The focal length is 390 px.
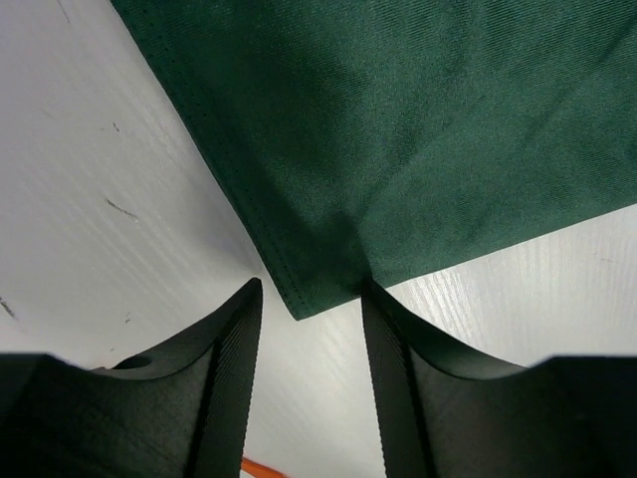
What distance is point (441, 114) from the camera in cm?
12.7

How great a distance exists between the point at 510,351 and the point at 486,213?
0.329ft

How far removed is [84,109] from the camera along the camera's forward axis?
0.113m

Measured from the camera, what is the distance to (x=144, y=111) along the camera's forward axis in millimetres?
116

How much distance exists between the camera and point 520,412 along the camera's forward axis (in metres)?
0.044

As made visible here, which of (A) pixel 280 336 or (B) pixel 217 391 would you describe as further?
(A) pixel 280 336

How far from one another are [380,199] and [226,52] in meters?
0.070

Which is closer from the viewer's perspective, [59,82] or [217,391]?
[217,391]

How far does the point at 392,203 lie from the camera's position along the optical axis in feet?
0.474

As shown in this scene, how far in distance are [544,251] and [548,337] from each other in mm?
65

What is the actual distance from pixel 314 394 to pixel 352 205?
12.1 centimetres

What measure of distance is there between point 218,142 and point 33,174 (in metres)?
0.060

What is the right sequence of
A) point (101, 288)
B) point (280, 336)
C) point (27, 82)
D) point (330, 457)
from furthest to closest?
point (330, 457), point (280, 336), point (101, 288), point (27, 82)

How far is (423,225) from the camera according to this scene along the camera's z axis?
15.2 centimetres

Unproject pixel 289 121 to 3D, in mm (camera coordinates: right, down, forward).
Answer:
(-10, -37, 122)

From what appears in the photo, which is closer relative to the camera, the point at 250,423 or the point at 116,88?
the point at 116,88

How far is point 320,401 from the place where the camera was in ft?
0.715

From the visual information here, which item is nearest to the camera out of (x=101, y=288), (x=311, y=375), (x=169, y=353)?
(x=169, y=353)

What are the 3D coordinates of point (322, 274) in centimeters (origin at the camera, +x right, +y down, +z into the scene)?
(0.1, 1.3, 15.8)

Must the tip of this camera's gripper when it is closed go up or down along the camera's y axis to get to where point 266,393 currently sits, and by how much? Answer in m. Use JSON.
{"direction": "down", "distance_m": 0.063}

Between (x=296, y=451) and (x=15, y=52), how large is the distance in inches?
9.61

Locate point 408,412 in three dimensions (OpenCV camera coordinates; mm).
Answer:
(19, 36, 81)

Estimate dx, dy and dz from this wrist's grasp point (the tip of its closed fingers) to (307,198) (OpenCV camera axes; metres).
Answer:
(-0.001, -0.033, -0.011)

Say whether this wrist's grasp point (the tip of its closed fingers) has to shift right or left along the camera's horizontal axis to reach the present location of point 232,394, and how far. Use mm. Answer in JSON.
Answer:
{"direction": "left", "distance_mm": 19}

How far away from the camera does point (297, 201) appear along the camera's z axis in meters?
0.138

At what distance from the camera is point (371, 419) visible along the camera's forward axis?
0.236 meters

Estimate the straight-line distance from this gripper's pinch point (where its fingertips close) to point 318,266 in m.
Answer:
0.011
